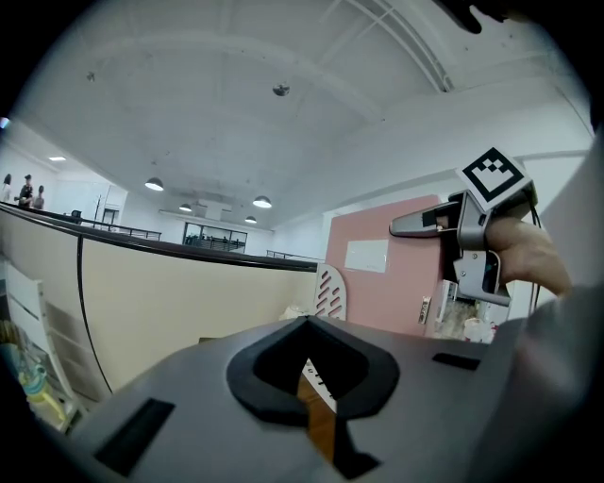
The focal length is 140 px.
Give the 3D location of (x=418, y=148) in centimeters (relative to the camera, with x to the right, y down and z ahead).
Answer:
(151.8, -129.6, 137.2)

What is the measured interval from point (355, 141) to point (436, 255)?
3255 mm

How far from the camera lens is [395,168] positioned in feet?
5.559

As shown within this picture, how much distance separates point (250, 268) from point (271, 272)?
0.236 ft

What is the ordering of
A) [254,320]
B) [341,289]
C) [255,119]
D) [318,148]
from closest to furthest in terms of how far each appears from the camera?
1. [341,289]
2. [254,320]
3. [255,119]
4. [318,148]

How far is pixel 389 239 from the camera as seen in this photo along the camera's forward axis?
0.216 meters

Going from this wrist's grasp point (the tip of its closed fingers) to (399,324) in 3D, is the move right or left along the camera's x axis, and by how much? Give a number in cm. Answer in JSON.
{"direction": "right", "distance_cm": 13.4}

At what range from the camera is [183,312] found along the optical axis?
1.118 ft

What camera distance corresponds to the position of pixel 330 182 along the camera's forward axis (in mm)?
3052

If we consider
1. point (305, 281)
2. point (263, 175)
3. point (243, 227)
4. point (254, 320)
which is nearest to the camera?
point (254, 320)

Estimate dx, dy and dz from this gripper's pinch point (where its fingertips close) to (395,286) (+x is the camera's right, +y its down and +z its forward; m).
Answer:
(0.131, 0.009, 0.081)

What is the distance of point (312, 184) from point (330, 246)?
3.820 m

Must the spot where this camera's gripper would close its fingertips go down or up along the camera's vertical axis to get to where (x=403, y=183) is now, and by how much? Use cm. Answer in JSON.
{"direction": "up", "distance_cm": 90.3}

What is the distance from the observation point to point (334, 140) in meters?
2.694

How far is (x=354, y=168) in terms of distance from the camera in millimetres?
2442

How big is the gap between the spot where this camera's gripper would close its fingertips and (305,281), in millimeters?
440

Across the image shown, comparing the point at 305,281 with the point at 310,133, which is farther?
the point at 310,133

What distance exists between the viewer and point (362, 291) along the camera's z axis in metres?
0.239

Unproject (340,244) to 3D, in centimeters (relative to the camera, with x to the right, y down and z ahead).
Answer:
(8.1, -0.2, 31.6)

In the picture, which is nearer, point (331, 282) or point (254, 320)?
point (331, 282)

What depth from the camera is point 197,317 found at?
362 mm

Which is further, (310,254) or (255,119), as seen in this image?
(310,254)

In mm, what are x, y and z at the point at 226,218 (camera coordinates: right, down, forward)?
(-3635, -1267, 6069)

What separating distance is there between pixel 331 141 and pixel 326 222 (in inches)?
77.94

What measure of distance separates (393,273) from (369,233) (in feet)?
0.289

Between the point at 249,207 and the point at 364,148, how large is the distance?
5.605m

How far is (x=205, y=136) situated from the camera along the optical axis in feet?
8.413
